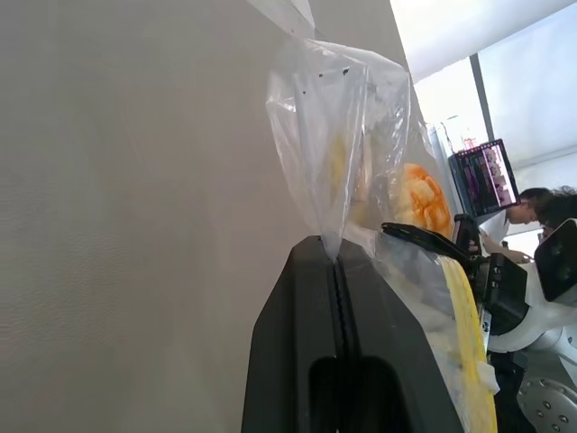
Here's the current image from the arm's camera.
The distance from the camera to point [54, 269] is 9.9 cm.
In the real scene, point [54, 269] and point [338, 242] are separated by 7.9 cm, point to point.
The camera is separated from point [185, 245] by 13.5 cm.
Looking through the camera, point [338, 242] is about 8.8 cm away.
